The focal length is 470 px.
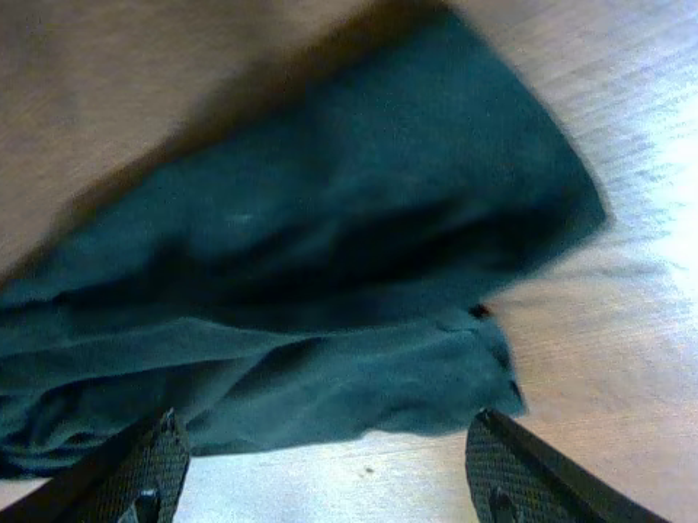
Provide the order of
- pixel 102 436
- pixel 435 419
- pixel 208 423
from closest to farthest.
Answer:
pixel 435 419 → pixel 208 423 → pixel 102 436

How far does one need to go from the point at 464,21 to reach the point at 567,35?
0.02 m

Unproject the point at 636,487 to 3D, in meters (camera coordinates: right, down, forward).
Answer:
(0.129, 0.102, 0.218)

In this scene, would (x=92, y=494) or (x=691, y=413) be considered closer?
(x=92, y=494)

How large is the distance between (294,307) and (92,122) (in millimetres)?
89

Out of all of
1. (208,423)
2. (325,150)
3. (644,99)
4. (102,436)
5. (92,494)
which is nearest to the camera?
(92,494)

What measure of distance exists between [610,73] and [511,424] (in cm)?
8.4

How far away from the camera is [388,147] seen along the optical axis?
0.13 metres

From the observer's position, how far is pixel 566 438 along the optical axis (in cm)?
20.4

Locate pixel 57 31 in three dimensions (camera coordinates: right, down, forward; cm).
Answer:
(-8.1, -6.4, 12.6)

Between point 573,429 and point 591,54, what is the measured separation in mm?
152

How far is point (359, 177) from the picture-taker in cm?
13.9

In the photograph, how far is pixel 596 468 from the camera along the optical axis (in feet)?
0.70

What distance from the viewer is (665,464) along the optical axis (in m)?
0.20

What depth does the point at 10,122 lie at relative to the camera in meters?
0.15

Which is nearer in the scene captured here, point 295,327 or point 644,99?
point 644,99

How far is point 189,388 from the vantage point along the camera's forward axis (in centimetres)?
20.7

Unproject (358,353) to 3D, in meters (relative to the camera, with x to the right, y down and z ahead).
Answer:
(0.003, 0.034, 0.177)

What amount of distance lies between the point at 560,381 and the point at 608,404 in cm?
2.2

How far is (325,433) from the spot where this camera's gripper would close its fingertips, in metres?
0.14

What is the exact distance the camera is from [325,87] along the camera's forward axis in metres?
0.12

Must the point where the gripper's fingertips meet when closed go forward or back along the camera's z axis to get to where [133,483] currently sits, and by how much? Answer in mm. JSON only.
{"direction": "back", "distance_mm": 20}

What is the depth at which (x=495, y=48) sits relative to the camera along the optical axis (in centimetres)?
11.2

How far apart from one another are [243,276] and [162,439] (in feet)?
0.29

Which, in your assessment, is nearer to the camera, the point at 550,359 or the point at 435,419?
the point at 550,359

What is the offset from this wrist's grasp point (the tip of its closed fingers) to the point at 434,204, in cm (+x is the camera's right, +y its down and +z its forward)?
(3.0, -5.2, 4.7)

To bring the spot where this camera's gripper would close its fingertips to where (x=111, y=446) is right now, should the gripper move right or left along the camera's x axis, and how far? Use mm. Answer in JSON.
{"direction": "left", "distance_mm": 32}
